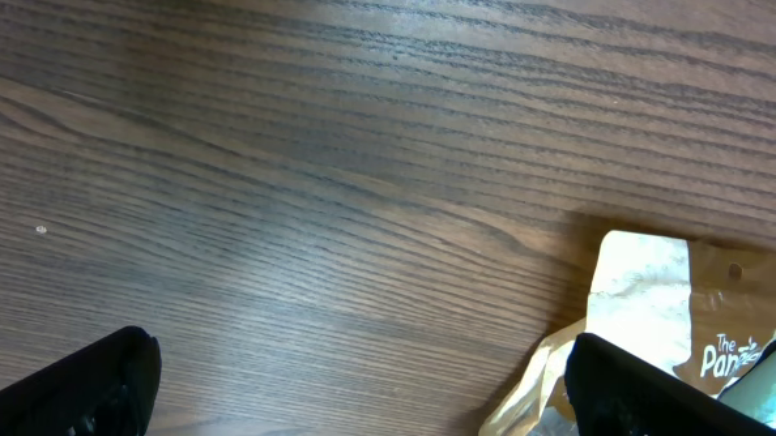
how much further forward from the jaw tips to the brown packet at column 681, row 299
I'd say 7.4 cm.
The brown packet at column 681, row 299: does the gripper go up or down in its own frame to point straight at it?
Move the gripper down.
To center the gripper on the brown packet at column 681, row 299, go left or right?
I'm going with right.
